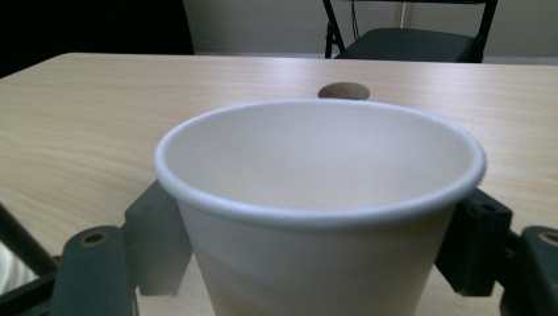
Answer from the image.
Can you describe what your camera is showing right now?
A plain white cup is held between the dark jaws of my gripper at a light wood-grain table, with a black chair behind it.

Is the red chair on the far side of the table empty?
The chair is black, not red.

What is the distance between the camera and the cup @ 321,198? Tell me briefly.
About 9.9 cm.

